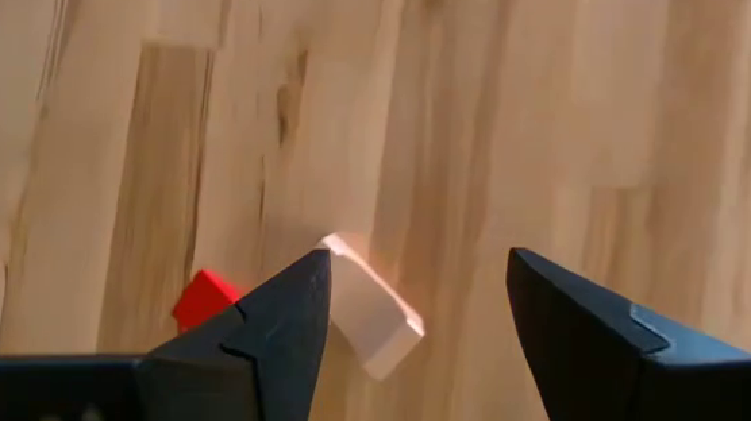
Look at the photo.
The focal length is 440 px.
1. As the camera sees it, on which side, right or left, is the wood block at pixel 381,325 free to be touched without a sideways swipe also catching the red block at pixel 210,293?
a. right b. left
a
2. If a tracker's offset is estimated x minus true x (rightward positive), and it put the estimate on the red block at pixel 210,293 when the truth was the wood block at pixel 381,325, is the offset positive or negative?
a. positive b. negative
b
